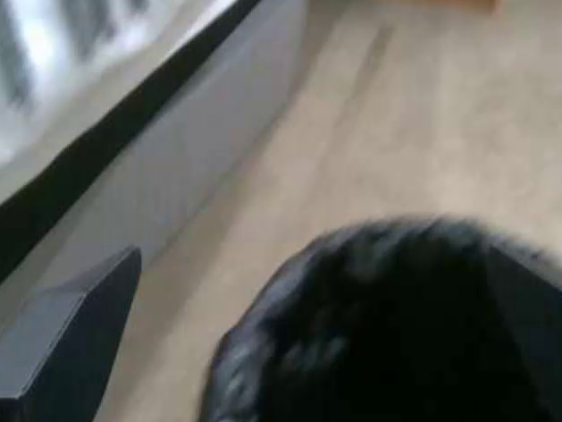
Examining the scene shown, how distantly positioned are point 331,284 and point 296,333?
0.03 meters

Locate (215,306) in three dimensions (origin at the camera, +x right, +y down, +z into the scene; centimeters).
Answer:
(-9.2, 10.1, 61.3)

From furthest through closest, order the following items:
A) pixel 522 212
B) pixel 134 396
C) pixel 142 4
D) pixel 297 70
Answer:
pixel 297 70 > pixel 522 212 > pixel 134 396 > pixel 142 4

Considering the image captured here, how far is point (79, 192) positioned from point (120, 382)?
7.86 inches

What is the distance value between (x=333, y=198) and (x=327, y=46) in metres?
0.53

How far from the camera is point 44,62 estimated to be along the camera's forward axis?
0.969 feet

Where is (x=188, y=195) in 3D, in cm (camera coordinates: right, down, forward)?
(-14.1, -1.7, 67.4)

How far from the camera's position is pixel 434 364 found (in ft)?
1.07

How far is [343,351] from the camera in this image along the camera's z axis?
0.32 metres

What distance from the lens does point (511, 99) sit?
1.04 m

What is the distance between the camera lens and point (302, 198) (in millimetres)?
778

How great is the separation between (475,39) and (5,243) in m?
1.25

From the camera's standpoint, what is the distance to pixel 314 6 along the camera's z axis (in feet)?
4.59

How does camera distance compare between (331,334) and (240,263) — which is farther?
(240,263)

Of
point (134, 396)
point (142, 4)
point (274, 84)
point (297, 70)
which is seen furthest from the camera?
point (297, 70)

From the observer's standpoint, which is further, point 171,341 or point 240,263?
point 240,263

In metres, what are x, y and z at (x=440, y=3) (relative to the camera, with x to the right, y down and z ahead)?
(0.510, -0.495, 1.447)

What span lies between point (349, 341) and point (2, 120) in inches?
10.08

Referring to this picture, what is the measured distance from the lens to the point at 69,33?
310mm

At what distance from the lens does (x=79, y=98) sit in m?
0.34

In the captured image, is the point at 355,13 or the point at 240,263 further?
the point at 355,13

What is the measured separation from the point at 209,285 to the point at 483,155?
1.935ft

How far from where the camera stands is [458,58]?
1.18 meters
